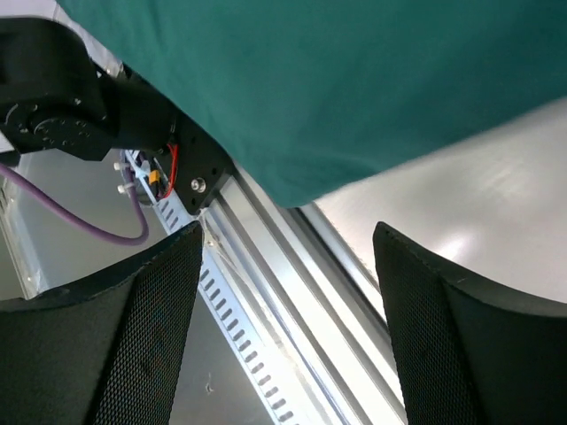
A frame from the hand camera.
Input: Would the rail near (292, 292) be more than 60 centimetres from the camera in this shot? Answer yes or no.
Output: No.
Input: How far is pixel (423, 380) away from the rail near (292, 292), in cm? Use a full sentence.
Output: The direct distance between pixel (423, 380) and the rail near (292, 292) works out to 19.0 centimetres.
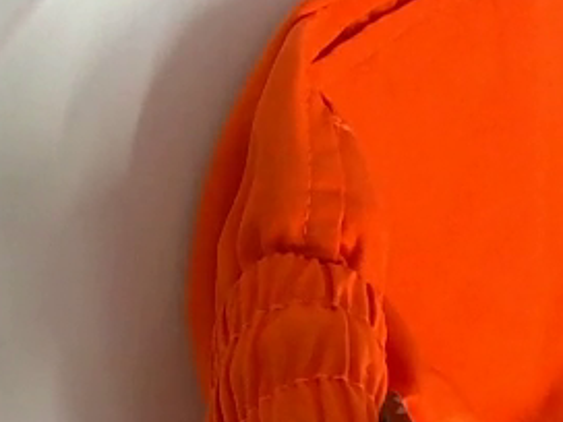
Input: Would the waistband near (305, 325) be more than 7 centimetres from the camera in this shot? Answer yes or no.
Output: Yes.
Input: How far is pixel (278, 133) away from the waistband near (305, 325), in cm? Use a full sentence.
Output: The direct distance between pixel (278, 133) and the waistband near (305, 325) works out to 5.3 centimetres.
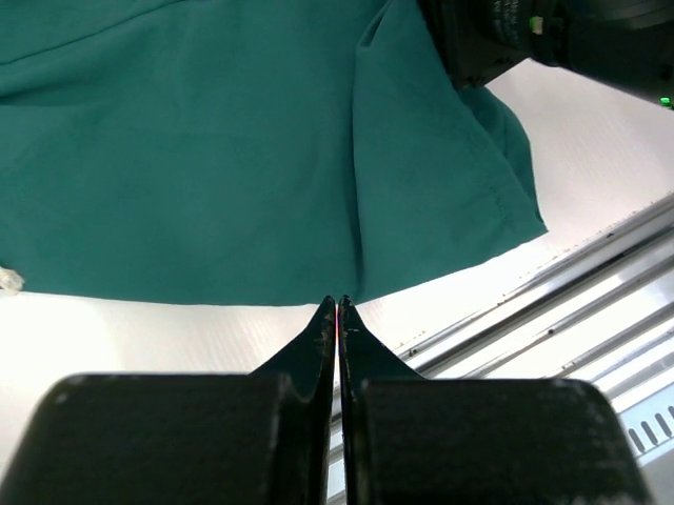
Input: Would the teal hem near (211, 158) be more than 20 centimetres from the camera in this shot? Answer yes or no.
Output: Yes.
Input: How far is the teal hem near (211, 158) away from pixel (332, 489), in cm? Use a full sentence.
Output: The direct distance between the teal hem near (211, 158) and pixel (332, 489) works out to 26.3 centimetres.
